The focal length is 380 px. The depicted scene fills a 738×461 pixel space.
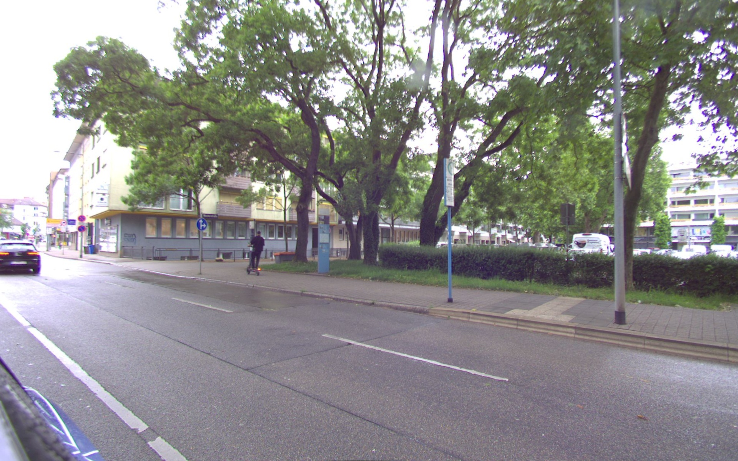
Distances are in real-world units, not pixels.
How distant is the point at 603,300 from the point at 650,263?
3466 millimetres

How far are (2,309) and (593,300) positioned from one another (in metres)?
13.2

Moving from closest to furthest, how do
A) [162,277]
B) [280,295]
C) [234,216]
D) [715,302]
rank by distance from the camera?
[715,302] < [280,295] < [162,277] < [234,216]

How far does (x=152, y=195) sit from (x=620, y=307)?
25564 mm

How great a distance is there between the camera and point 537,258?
1369 centimetres

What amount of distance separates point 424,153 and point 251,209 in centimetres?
2361

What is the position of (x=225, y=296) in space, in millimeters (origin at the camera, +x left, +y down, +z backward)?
(4062, 1923, -11329)

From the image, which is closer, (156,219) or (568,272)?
(568,272)

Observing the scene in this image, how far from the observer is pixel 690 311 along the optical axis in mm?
7750

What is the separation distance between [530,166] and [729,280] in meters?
17.5

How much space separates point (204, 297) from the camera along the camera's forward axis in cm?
1065

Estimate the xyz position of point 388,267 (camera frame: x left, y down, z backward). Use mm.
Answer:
(-1150, 1692, -17478)

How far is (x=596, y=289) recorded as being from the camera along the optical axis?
11210 millimetres

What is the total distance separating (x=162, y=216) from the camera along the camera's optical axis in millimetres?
34215

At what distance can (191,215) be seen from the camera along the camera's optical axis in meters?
35.4

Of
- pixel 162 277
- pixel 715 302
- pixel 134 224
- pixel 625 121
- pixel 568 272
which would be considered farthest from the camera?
pixel 134 224

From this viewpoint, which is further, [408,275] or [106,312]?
[408,275]

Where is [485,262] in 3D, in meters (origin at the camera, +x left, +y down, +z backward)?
(-4.55, 1.19, -14.28)

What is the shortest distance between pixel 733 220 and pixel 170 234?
98.1 m

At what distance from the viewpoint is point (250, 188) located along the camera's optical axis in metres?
33.7

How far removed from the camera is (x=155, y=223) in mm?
34267

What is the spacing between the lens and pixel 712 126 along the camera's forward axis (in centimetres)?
1231

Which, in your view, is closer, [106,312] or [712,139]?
[106,312]
